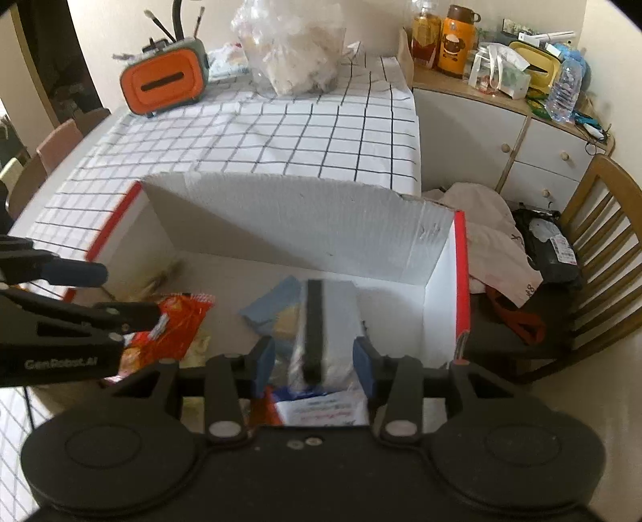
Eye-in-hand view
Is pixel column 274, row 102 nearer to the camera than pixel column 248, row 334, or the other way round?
Pixel column 248, row 334
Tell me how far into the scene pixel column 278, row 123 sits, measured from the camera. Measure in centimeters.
47 cm
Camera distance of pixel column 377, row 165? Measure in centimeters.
39 cm
